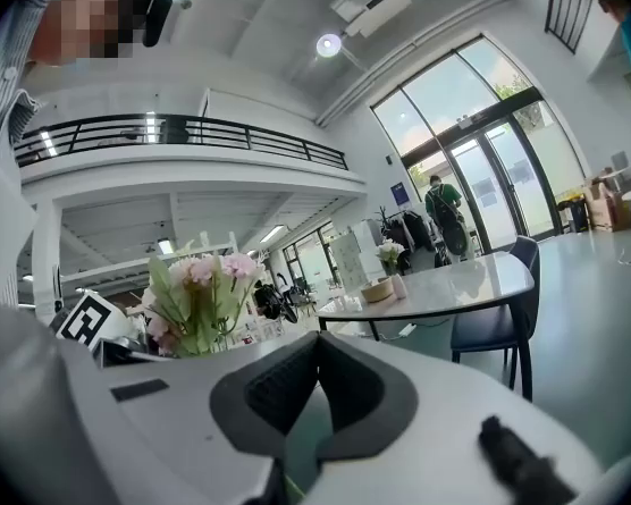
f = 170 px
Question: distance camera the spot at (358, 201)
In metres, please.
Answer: 4.320 metres

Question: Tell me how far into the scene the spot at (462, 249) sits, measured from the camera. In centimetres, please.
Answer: 200.1 centimetres

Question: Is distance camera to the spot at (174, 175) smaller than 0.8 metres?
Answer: no

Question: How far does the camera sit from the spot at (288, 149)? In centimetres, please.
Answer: 314.5 centimetres

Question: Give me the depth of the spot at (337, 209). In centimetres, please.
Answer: 482.2 centimetres

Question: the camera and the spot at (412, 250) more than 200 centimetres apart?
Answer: yes

